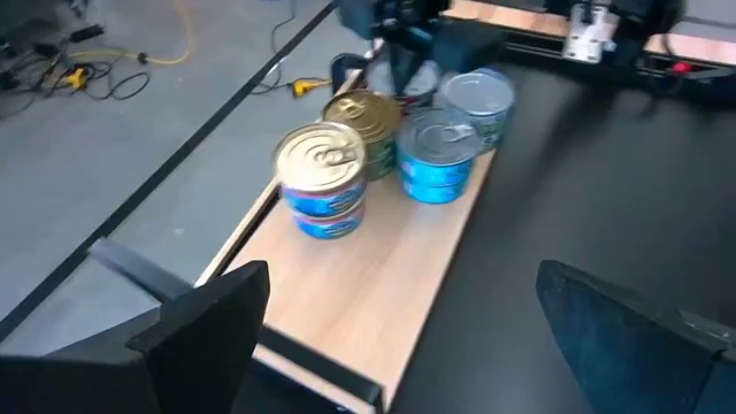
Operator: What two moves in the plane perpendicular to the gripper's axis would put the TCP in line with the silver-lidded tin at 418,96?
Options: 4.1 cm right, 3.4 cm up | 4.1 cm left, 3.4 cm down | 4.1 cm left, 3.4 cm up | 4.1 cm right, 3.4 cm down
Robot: 4.1 cm right, 3.4 cm up
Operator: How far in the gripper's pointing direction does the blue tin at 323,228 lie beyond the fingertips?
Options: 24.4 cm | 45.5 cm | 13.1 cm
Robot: 24.4 cm
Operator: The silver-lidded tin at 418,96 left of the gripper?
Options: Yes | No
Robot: No
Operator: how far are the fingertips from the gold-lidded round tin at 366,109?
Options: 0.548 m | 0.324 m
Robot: 0.324 m
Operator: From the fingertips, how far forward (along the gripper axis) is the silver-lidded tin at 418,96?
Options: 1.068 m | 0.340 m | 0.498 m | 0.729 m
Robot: 0.340 m
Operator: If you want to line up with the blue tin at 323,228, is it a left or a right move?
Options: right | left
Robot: left
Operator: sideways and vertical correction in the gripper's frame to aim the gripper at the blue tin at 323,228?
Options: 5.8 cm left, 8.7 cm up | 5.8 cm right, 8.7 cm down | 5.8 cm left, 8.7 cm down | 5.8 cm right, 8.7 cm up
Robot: 5.8 cm left, 8.7 cm down
